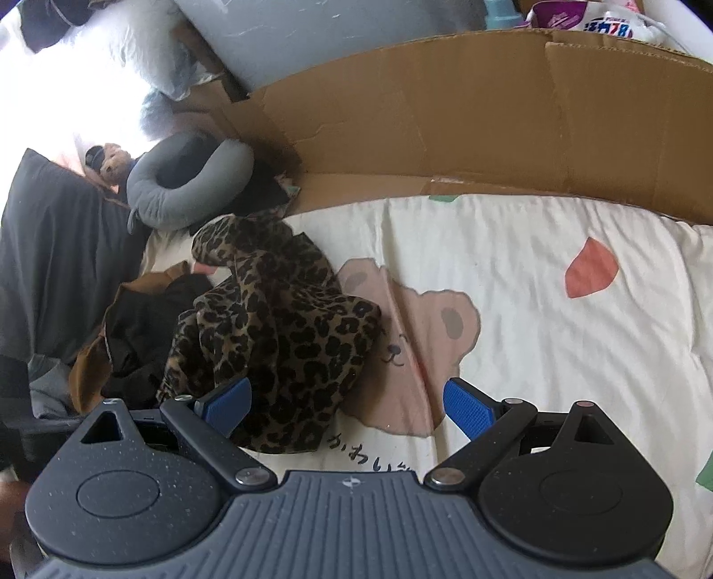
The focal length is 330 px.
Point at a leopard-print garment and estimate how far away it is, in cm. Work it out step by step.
Pixel: (285, 330)
Edge pixels: (197, 298), (355, 383)
Size in the image = √((355 − 197)² + (383 − 298)²) = 179 px
Physical size ≈ 18.5 cm
Depth = focal length × physical size ÷ size in the image = 330 × 18.5 ÷ 179 = 34.1 cm
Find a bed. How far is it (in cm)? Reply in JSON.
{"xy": [534, 339], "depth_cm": 28.4}
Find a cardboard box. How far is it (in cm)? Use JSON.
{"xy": [468, 120], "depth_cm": 35.9}
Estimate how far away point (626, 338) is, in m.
0.234
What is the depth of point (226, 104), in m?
0.539
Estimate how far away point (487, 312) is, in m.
0.322
